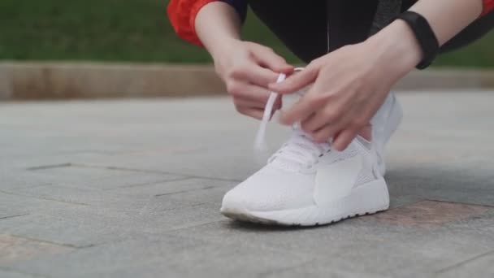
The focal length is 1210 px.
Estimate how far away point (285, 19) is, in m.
1.846
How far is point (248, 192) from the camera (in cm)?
150.6
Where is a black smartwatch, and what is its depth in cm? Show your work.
Location: (422, 36)
Edges: (409, 10), (433, 60)
Size in the image = √((433 − 409)² + (60 − 10)²) = 55 px
Real size ≈ 6.6 cm
Distance from the camera = focal length × real size / size in the image = 1210 × 6.6 / 55 = 145.2 cm
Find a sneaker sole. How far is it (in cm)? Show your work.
Location: (322, 214)
Edges: (223, 214), (388, 199)
Size in the image = √((388 − 223)² + (214 − 199)²) = 166 px
Real size ≈ 21.3 cm
Distance from the camera = focal length × real size / size in the image = 1210 × 21.3 / 166 = 155.3 cm
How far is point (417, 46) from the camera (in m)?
1.439
